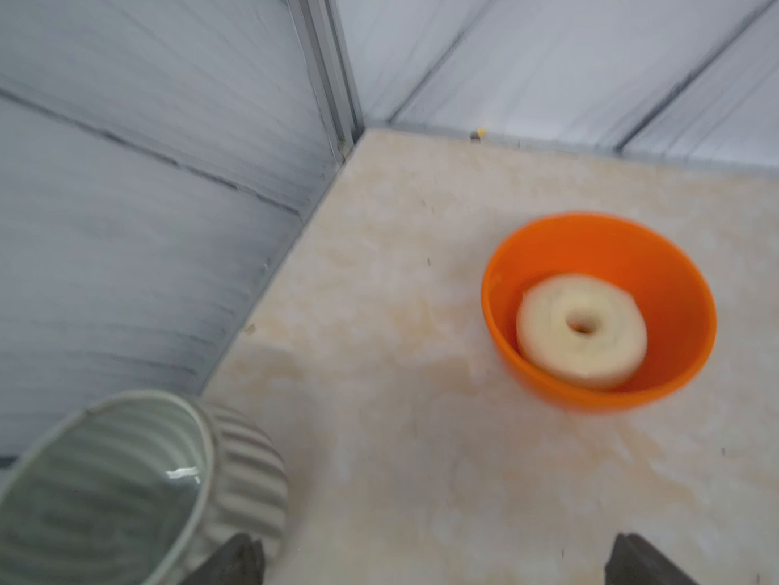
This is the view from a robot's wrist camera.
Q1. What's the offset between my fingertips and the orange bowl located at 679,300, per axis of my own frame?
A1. right by 13.1 cm, then up by 1.3 cm, then forward by 11.8 cm

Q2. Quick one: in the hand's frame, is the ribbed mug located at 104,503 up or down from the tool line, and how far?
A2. down by 5.2 cm

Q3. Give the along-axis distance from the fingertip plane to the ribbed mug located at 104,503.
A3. 5.7 cm

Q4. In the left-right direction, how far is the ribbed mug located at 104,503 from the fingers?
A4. left by 14.3 cm

